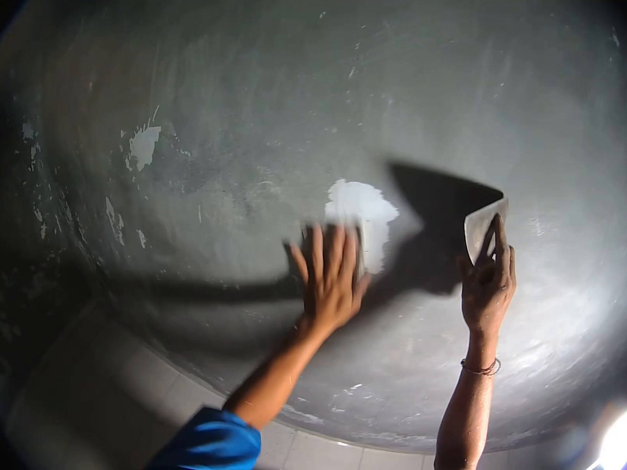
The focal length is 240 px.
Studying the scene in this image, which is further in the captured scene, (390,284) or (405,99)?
(390,284)

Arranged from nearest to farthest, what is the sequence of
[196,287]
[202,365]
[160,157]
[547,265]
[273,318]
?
[547,265], [160,157], [273,318], [196,287], [202,365]

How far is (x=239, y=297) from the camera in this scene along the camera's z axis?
489 millimetres

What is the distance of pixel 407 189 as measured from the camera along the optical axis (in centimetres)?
27.5

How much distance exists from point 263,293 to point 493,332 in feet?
1.299

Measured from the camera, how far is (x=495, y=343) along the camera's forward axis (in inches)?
8.77

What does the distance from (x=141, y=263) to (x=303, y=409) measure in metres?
0.797

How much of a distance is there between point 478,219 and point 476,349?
0.537ft

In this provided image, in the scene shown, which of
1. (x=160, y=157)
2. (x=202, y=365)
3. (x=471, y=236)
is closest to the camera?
(x=471, y=236)

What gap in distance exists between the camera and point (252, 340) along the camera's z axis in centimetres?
59.9

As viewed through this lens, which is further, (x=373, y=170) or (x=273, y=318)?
(x=273, y=318)

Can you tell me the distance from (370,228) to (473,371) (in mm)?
242

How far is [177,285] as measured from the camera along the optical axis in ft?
1.887

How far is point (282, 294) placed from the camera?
438 millimetres

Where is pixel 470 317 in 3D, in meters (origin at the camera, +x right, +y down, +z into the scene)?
(0.192, 0.101, 0.238)

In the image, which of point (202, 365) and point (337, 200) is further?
point (202, 365)

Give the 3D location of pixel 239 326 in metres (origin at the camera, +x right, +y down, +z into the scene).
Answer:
(-0.191, 0.232, 0.567)

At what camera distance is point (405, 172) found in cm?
26.5

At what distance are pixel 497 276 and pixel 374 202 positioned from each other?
0.180m

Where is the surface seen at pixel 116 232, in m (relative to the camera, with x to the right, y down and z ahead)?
(-0.637, -0.013, 0.585)

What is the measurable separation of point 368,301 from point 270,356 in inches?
7.22

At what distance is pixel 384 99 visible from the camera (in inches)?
9.02

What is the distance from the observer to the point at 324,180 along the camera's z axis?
11.92 inches
